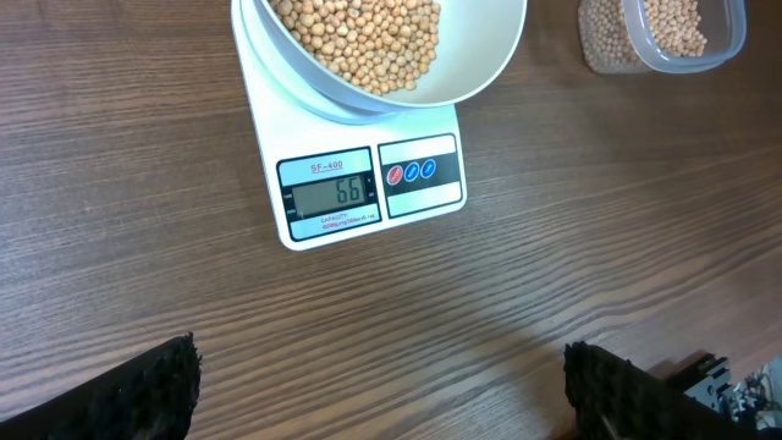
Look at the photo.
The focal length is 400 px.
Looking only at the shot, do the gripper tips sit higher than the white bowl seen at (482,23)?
No
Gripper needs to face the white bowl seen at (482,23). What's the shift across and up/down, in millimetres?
Right 59 millimetres and up 74 millimetres
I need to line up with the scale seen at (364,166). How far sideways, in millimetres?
Left 20 millimetres
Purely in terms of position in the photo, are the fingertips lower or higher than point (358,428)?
Higher
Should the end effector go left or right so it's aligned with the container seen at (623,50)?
Right
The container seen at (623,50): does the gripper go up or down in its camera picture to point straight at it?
Up
